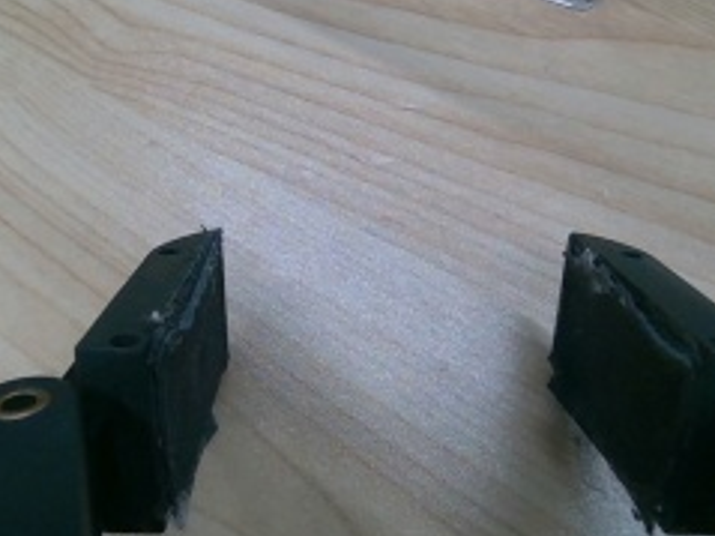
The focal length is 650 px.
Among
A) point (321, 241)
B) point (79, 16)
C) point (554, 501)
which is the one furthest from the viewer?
point (79, 16)

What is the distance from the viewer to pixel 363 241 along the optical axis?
0.118 meters

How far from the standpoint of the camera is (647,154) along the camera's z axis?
13.0 cm

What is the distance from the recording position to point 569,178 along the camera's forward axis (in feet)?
0.415

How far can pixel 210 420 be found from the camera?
0.328 feet

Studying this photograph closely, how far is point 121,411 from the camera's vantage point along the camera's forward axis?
0.067m

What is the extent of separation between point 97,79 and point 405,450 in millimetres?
99

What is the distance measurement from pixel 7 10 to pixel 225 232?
0.267 feet

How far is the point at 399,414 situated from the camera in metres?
0.103

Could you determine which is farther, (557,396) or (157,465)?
(557,396)

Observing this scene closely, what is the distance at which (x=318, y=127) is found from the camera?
0.131 m

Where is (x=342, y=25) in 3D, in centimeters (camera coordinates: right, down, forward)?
(-0.3, -5.4, 14.5)

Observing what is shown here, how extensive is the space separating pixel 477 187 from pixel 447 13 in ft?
0.160

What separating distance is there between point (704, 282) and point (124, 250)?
104 millimetres

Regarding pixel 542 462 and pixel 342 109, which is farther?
pixel 342 109

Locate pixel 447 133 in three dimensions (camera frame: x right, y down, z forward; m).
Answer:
(0.018, -0.027, 0.131)

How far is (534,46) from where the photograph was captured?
0.471 feet

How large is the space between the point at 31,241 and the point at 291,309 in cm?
5.0

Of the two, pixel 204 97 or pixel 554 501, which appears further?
pixel 204 97

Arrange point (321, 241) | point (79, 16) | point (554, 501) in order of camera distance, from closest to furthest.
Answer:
point (554, 501) → point (321, 241) → point (79, 16)

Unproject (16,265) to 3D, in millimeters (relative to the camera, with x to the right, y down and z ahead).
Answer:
(-61, -1, 114)

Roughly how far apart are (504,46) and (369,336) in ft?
0.248

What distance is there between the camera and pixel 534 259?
0.118 m
